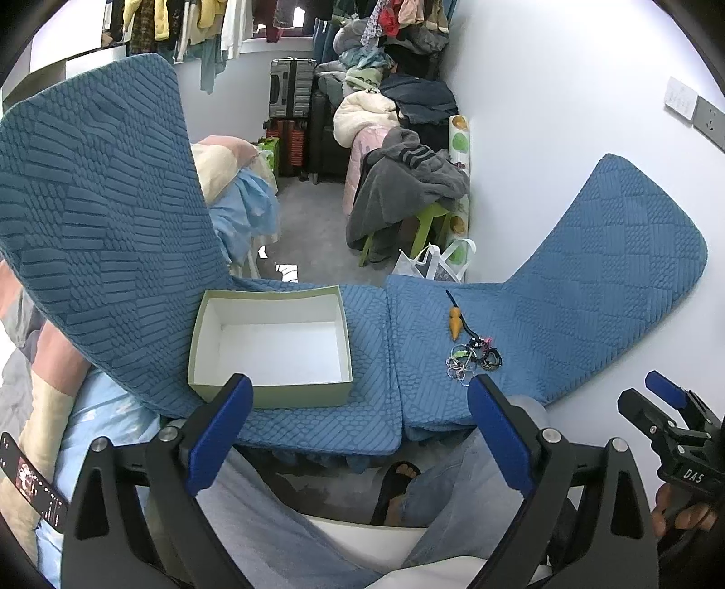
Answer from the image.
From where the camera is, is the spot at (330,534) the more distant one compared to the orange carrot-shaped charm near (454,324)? No
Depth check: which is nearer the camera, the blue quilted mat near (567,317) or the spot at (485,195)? The blue quilted mat near (567,317) is closest.
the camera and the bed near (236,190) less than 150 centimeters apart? Yes
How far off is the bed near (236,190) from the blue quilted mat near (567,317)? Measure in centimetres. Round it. Straight line: 86 centimeters.
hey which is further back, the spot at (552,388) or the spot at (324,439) The spot at (552,388) lies farther out.
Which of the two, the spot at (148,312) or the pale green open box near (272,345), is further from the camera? The pale green open box near (272,345) is farther.
